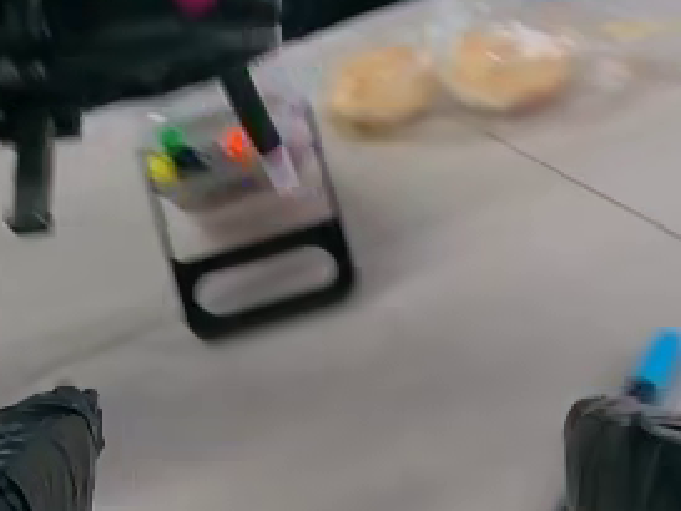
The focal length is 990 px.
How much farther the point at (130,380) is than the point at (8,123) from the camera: 113 millimetres.
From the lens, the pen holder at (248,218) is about 431 millimetres away.
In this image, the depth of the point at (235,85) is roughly 344 millimetres.
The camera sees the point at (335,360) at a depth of 395 millimetres.
